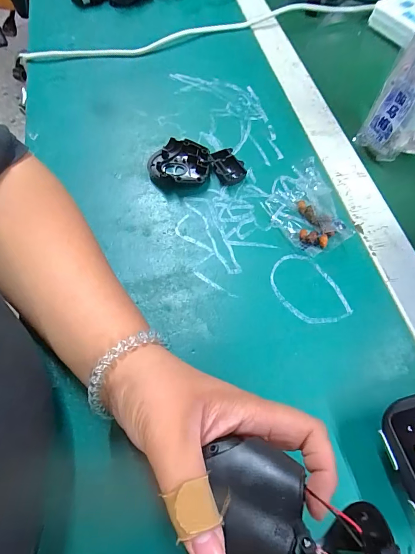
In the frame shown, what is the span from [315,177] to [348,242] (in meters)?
0.065

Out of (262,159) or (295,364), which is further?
(262,159)

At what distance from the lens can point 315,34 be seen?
49.6cm

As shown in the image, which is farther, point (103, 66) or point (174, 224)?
point (103, 66)

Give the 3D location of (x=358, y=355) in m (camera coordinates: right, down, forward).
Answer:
(0.114, 0.059, 0.250)

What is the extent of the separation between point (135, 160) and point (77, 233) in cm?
13.5

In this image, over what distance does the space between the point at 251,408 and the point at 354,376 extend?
0.350 ft

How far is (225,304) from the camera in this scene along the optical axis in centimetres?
27.1

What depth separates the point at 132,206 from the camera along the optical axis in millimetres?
319

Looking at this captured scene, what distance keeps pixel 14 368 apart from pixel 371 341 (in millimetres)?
244

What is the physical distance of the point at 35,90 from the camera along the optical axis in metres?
0.398

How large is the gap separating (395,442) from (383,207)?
0.208 m

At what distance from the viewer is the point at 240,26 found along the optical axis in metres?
0.451

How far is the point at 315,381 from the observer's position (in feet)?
0.797

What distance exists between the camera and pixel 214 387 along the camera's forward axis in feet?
0.597

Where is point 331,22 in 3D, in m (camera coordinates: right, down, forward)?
(0.183, -0.377, 0.490)

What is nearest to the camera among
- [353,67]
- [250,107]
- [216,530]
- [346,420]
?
[216,530]

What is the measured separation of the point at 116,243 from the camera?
299 mm

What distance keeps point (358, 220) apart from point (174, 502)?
0.272m

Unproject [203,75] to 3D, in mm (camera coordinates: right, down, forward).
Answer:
(-5, -245, 403)

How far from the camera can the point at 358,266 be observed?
285mm

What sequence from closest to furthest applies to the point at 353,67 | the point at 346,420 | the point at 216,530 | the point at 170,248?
the point at 216,530 → the point at 346,420 → the point at 170,248 → the point at 353,67

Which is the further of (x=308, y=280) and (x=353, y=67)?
(x=353, y=67)
